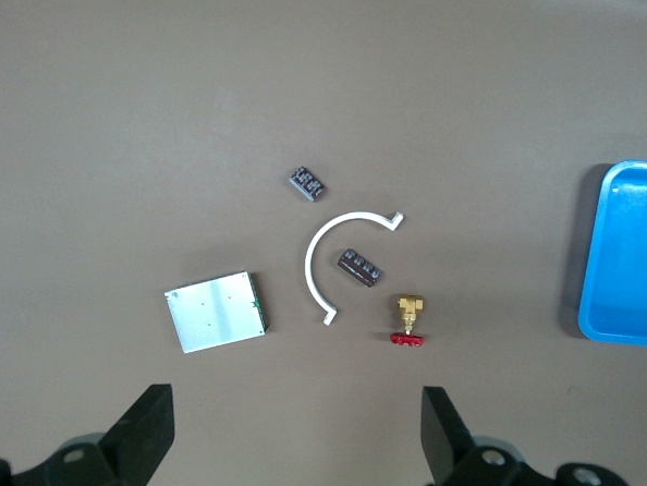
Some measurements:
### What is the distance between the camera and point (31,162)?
Point (31,162) appears at a camera distance of 64.4 cm.

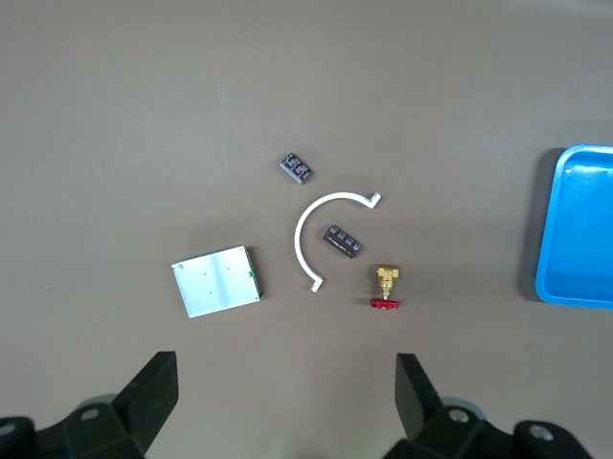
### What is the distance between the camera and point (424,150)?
Point (424,150) appears at a camera distance of 61.9 cm.

